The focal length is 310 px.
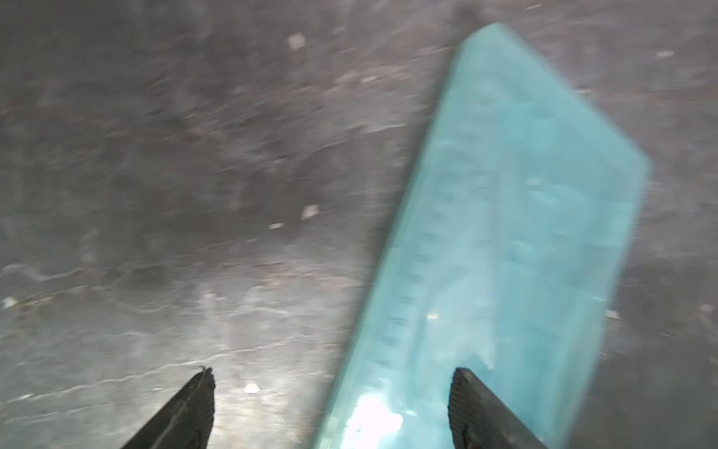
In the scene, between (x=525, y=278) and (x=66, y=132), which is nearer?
(x=66, y=132)

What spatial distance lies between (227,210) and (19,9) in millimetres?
89

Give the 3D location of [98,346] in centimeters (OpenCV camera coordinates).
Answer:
(-9.7, 4.3, 10.8)

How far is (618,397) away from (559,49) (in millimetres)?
233

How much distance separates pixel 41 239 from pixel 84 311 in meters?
0.028

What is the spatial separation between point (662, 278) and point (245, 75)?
321 mm

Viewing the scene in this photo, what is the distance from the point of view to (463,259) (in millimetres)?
175

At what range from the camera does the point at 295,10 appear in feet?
0.417

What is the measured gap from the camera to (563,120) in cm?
19.8

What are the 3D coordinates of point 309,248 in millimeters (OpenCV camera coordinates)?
(-23, 10, 139)

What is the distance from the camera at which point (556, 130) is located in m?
0.196

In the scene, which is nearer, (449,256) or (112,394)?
(112,394)

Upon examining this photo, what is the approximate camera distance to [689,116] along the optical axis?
0.253 meters

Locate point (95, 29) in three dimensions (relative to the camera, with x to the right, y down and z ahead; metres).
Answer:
(-0.092, -0.064, 0.099)

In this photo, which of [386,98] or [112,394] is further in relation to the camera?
[386,98]

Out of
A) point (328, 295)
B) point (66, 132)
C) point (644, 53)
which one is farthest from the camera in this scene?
point (644, 53)

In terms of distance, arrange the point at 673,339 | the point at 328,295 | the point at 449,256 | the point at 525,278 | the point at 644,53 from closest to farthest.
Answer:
1. the point at 328,295
2. the point at 449,256
3. the point at 525,278
4. the point at 644,53
5. the point at 673,339

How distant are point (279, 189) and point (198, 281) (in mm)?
48

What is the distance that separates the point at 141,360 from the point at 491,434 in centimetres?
12.1

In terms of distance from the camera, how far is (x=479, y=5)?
166 mm

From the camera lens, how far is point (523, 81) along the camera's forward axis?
18.2 centimetres

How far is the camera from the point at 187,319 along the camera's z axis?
0.394ft

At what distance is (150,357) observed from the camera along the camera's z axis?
0.116m
